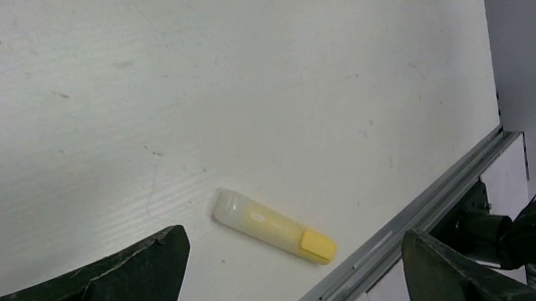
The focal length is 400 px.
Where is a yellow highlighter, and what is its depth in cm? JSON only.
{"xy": [236, 211], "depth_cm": 27.0}
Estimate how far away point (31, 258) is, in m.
0.195
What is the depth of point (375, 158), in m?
0.397
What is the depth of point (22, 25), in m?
0.188
